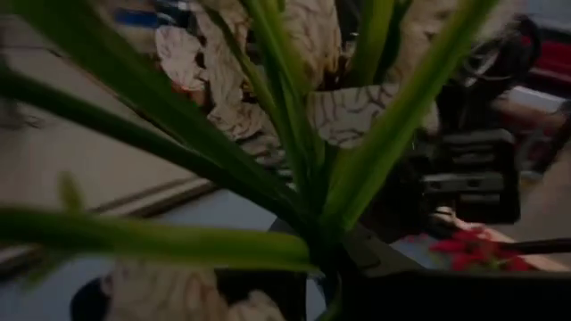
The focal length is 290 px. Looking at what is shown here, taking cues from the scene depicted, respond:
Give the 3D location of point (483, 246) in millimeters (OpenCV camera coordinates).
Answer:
(413, 176, 604)

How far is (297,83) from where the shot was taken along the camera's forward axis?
3.54 inches

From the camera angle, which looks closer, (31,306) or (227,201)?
(31,306)

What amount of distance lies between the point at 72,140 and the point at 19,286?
2.42 meters

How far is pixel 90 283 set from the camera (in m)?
0.38

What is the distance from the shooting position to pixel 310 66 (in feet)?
0.29

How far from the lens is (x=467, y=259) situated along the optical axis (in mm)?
595

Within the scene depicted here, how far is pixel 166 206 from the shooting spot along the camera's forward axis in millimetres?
551

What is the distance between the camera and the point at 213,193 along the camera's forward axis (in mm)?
631

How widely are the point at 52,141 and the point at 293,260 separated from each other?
284.2cm

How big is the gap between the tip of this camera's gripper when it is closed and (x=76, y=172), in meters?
2.36

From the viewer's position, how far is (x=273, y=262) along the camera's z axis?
6.3cm

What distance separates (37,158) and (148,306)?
261.8 cm

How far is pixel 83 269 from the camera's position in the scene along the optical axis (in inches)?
15.75

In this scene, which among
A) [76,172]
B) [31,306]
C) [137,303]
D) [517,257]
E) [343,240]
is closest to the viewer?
[137,303]

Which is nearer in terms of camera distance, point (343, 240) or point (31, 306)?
point (343, 240)

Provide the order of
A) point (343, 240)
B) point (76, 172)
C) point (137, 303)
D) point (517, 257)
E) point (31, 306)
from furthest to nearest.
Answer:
point (76, 172)
point (517, 257)
point (31, 306)
point (343, 240)
point (137, 303)

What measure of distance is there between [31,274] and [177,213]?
22.2 cm

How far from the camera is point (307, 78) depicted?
90 millimetres

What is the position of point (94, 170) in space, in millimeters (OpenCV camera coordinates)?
(-1364, 53, 2020)

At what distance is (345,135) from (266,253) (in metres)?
0.04

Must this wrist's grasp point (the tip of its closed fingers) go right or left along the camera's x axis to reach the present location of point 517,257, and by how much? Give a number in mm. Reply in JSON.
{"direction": "right", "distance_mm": 464}

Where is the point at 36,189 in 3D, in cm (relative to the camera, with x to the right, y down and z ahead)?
(-153.2, 16.0, 174.2)

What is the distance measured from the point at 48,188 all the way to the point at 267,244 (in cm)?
226.0

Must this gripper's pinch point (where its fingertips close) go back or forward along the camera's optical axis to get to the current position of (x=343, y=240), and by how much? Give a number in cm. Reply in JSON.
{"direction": "back", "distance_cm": 3.6}

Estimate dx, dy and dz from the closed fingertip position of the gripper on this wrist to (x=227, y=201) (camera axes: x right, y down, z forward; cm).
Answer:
(-13.7, 6.4, 50.8)
